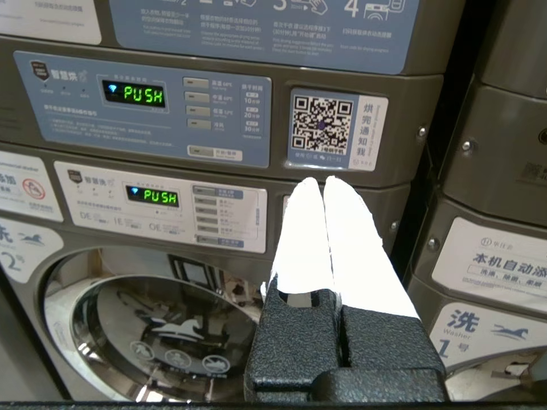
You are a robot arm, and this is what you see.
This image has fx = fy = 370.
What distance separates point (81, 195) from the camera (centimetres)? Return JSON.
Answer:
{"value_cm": 50.9}
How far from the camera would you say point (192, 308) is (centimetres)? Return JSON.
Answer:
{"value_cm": 63.6}
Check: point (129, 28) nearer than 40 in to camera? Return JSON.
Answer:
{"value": true}
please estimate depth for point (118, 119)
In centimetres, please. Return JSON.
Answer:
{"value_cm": 42.6}
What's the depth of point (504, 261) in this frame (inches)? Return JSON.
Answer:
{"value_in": 16.6}
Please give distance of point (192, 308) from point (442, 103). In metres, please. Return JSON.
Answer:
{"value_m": 0.492}
